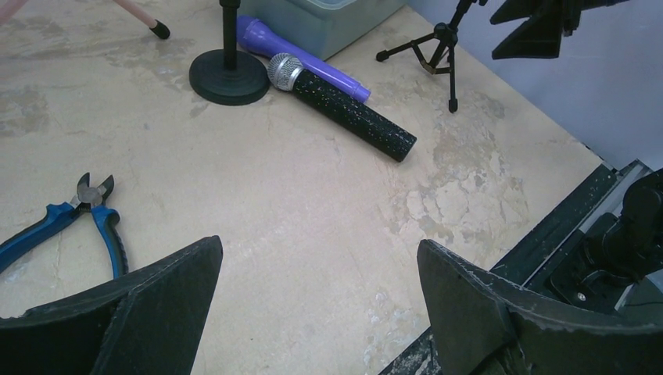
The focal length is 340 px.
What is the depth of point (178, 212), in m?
0.350
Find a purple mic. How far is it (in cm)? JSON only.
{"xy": [259, 41], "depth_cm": 50.3}
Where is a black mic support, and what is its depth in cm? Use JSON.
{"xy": [445, 30], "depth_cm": 53.9}
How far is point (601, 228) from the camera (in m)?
0.473
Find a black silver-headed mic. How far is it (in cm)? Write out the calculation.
Location: (388, 137)
Endpoints: (269, 61), (407, 153)
Apparent span = √((407 − 269)² + (153 − 61)²) = 166 px
True span ≈ 22.8 cm
Depth = focal length × true span / apparent span = 340 × 22.8 / 166 = 46.7 cm
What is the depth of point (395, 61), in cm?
61.9
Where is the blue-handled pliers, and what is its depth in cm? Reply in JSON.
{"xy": [88, 201], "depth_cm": 31.6}
